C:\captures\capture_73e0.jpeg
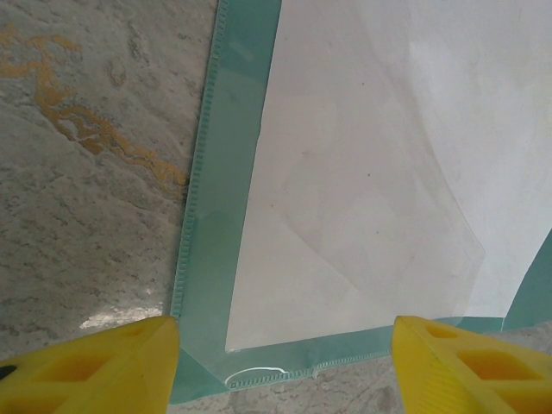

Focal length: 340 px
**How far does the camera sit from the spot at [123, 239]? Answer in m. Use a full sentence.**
As far as I can tell, the spot at [123, 239] is 0.106 m from the camera.

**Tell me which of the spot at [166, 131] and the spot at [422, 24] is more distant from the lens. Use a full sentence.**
Measured from the camera, the farther of the spot at [166, 131] and the spot at [422, 24] is the spot at [422, 24].

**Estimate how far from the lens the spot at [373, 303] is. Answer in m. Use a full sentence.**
The camera is separated from the spot at [373, 303] by 0.176 m.

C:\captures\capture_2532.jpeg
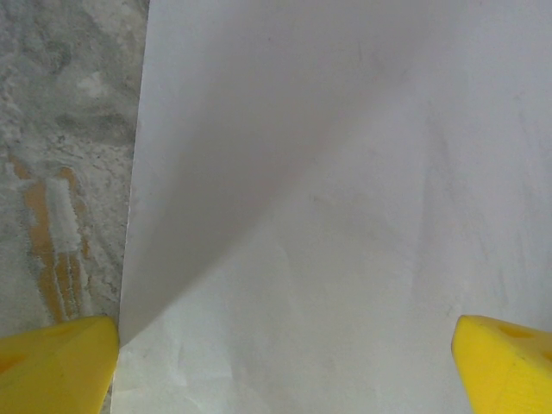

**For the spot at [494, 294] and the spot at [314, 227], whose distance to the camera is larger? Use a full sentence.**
Out of the spot at [494, 294] and the spot at [314, 227], the one further from the camera is the spot at [494, 294].

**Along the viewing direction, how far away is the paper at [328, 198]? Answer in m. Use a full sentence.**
In this image, the depth of the paper at [328, 198] is roughly 0.105 m.

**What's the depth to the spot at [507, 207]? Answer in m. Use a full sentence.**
The depth of the spot at [507, 207] is 0.124 m.

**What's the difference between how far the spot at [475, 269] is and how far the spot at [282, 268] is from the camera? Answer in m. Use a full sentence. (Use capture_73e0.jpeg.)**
The range offset of the spot at [475, 269] beyond the spot at [282, 268] is 0.084 m.

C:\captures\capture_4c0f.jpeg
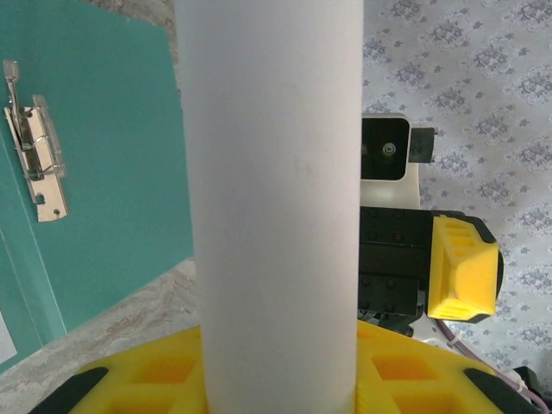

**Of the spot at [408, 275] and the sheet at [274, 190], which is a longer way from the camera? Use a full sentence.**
Checking the spot at [408, 275] against the sheet at [274, 190], the farther from the camera turns out to be the spot at [408, 275].

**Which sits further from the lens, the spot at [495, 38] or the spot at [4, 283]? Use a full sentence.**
Checking the spot at [4, 283] against the spot at [495, 38], the farther from the camera turns out to be the spot at [495, 38].

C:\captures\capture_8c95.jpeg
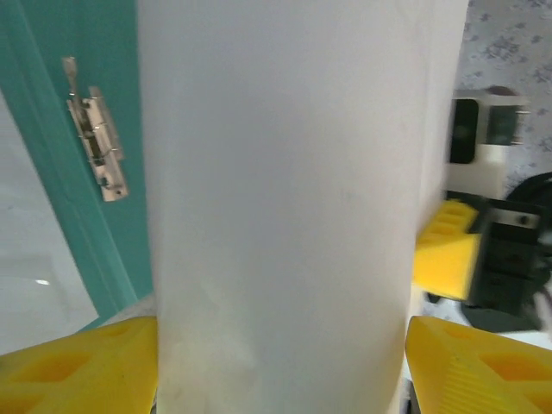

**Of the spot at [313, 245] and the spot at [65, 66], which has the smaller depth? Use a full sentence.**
The nearer to the camera, of the spot at [313, 245] and the spot at [65, 66], is the spot at [313, 245].

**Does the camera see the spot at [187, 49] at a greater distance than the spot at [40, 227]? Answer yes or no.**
No

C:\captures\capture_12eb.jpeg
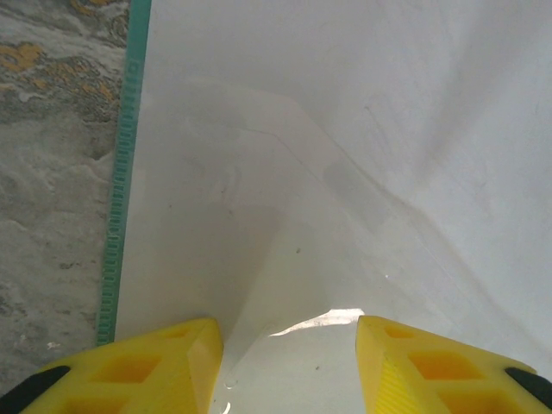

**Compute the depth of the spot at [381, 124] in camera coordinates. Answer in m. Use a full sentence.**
The spot at [381, 124] has a depth from the camera of 0.096 m.

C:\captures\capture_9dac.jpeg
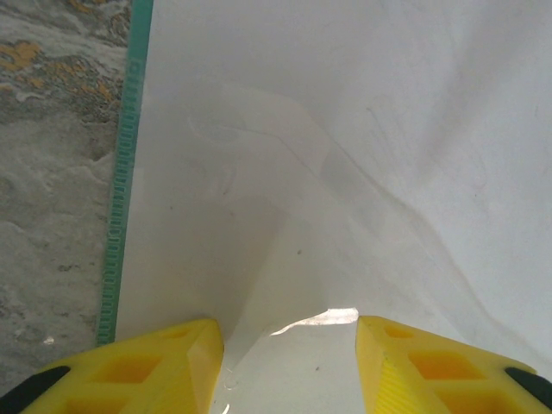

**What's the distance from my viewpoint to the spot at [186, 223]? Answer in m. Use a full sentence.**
As far as I can tell, the spot at [186, 223] is 0.083 m from the camera.

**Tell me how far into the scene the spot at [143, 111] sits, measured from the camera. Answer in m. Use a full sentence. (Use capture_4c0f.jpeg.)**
Measured from the camera, the spot at [143, 111] is 0.411 m away.

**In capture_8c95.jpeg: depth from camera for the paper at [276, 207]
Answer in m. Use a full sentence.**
The scene depth at the paper at [276, 207] is 0.076 m.

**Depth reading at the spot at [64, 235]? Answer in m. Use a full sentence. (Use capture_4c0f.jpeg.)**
The depth of the spot at [64, 235] is 0.314 m.

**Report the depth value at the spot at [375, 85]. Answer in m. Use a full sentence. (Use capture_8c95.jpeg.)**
The spot at [375, 85] appears at a camera distance of 0.079 m.

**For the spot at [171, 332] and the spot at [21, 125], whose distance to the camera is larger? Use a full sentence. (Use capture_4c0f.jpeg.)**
Of the spot at [171, 332] and the spot at [21, 125], the more remote from the camera is the spot at [171, 332].

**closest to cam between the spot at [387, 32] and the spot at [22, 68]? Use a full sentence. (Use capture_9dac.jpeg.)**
For the spot at [387, 32] versus the spot at [22, 68], closer to the camera is the spot at [22, 68].

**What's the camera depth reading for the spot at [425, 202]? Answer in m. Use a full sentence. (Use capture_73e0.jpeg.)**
The spot at [425, 202] sits 0.183 m from the camera.

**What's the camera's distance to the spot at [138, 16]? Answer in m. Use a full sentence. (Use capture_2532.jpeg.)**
The z-distance from the camera to the spot at [138, 16] is 0.085 m.

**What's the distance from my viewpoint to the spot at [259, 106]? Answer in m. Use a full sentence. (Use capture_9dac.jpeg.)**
The distance between the lens and the spot at [259, 106] is 0.083 m.

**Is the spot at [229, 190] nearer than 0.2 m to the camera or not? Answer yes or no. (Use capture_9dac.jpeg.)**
Yes

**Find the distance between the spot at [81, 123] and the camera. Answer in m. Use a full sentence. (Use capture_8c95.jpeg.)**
Measured from the camera, the spot at [81, 123] is 0.315 m away.

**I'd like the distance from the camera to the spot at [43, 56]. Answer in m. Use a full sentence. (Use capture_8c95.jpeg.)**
The spot at [43, 56] has a depth from the camera of 0.294 m.

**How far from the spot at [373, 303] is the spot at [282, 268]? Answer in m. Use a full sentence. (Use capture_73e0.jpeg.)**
The spot at [282, 268] and the spot at [373, 303] are 0.064 m apart.

